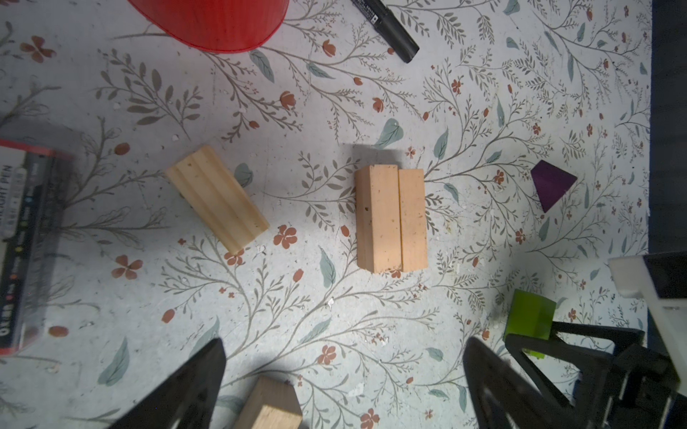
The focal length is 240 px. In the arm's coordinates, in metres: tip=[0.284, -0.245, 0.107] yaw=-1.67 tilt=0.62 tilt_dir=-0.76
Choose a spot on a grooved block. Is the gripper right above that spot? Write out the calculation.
Grooved block: at (217, 198)
Where the gripper would land: (290, 288)
Offset right in the image ~ -0.047 m
Offset up in the image ~ 0.061 m
Image right, in the arm's axes = (cos(yaw), sin(yaw)) = (cos(-1.67), sin(-1.67)) = (-0.099, -0.995)
Image up, in the arm's axes = (-sin(yaw), cos(yaw)) = (0.995, -0.099)
Move = offset right * image right + offset up * image up = -0.047 * (-0.099, -0.995) + 0.061 * (0.995, -0.099) = (0.065, 0.041) m
Goal = tip + move = (0.284, -0.245) + (0.065, 0.041) = (0.349, -0.204) m
Distance to move = sqrt(0.065**2 + 0.041**2) = 0.077 m
Lined up (within 0.02 m)? 0.077 >= 0.02, so no
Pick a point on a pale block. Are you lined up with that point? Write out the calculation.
Pale block: at (269, 405)
Where the gripper would land: (290, 288)
Offset right in the image ~ -0.018 m
Offset up in the image ~ -0.060 m
Image right, in the arm's axes = (cos(yaw), sin(yaw)) = (cos(-1.67), sin(-1.67)) = (-0.099, -0.995)
Image up, in the arm's axes = (-sin(yaw), cos(yaw)) = (0.995, -0.099)
Move = offset right * image right + offset up * image up = -0.018 * (-0.099, -0.995) + (-0.060) * (0.995, -0.099) = (-0.058, 0.024) m
Goal = tip + move = (0.284, -0.245) + (-0.058, 0.024) = (0.226, -0.221) m
Distance to move = sqrt((-0.058)**2 + 0.024**2) = 0.063 m
Lined up (within 0.02 m)? 0.063 >= 0.02, so no
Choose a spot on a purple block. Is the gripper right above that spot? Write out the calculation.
Purple block: at (553, 184)
Where the gripper would land: (290, 288)
Offset right in the image ~ 0.302 m
Offset up in the image ~ 0.085 m
Image right, in the arm's axes = (cos(yaw), sin(yaw)) = (cos(-1.67), sin(-1.67)) = (-0.099, -0.995)
Image up, in the arm's axes = (-sin(yaw), cos(yaw)) = (0.995, -0.099)
Move = offset right * image right + offset up * image up = 0.302 * (-0.099, -0.995) + 0.085 * (0.995, -0.099) = (0.055, -0.309) m
Goal = tip + move = (0.284, -0.245) + (0.055, -0.309) = (0.339, -0.554) m
Distance to move = sqrt(0.055**2 + (-0.309)**2) = 0.314 m
Lined up (within 0.02 m)? 0.314 >= 0.02, so no
